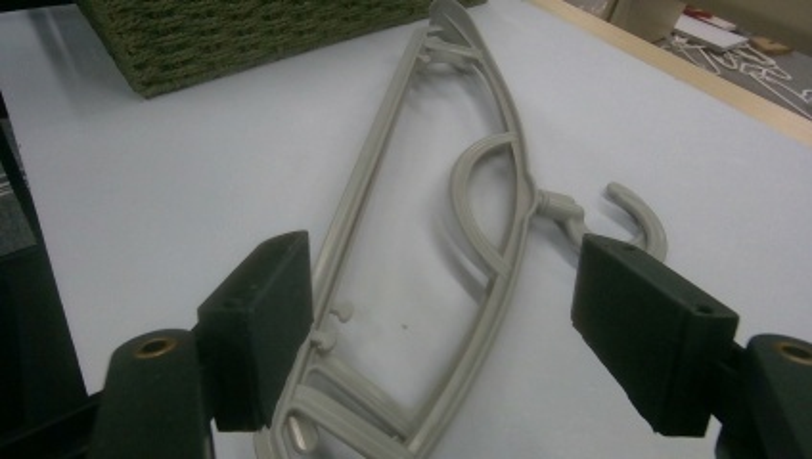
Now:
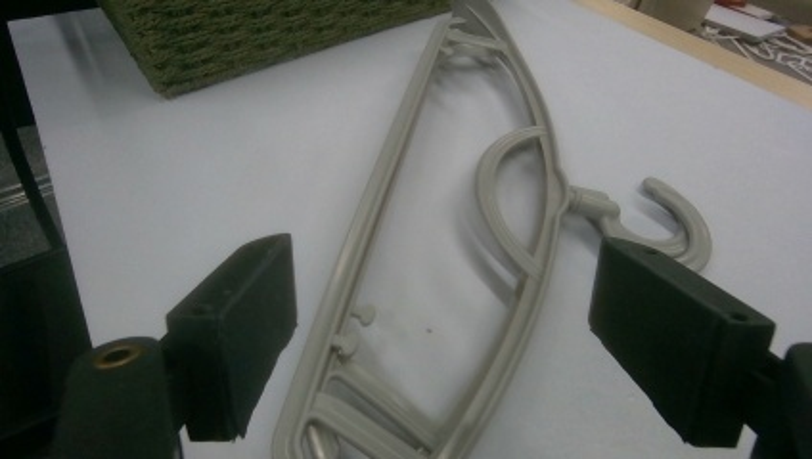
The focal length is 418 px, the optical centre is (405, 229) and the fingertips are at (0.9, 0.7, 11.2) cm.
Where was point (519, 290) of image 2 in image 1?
[489, 288]
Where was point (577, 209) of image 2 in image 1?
[545, 212]
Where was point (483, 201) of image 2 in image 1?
[457, 204]
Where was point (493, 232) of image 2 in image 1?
[465, 233]
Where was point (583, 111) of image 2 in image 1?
[553, 119]
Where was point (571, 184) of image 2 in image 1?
[540, 188]
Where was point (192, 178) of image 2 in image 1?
[173, 179]
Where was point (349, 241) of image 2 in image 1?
[328, 242]
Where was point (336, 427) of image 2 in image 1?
[315, 417]
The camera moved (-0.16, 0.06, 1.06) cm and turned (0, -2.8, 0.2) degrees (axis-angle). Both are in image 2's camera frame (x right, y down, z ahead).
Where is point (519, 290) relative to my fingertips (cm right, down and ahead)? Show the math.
Same point in image 1: (489, 288)
Lens distortion: small
Corrected for the turn = (489, 288) rotated by (0, 2.8, -0.2) degrees = (511, 288)
Parallax in x = 511 - 519 = -8 px, too small to triangulate
Estimated depth ~ 20.9 cm
Right of the camera = (x - centre x) * depth / focal length = (519 - 405) * 20.9 / 418 = 5.7 cm
Down from the camera = (y - centre y) * depth / focal length = (290 - 229) * 20.9 / 418 = 3.0 cm
From the fingertips = (right, down, depth) - fingertips = (5.7, 3.0, 20.9) - (0.9, 0.7, 11.2) = (4.8, 2.3, 9.7) cm
Between the fingers? no
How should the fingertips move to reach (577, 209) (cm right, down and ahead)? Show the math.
Same point in image 1: (545, 212)
Lens distortion: small
Corrected for the turn = (545, 212) rotated by (0, 2.8, -0.2) degrees = (568, 211)
Parallax in x = 568 - 577 = -9 px, too small to triangulate
Estimated depth ~ 23.7 cm
Right of the camera = (x - centre x) * depth / focal length = (577 - 405) * 23.7 / 418 = 9.8 cm
Down from the camera = (y - centre y) * depth / focal length = (209 - 229) * 23.7 / 418 = -1.1 cm
From the fingertips = (right, down, depth) - fingertips = (9.8, -1.1, 23.7) - (0.9, 0.7, 11.2) = (8.9, -1.8, 12.5) cm
Between the fingers? no
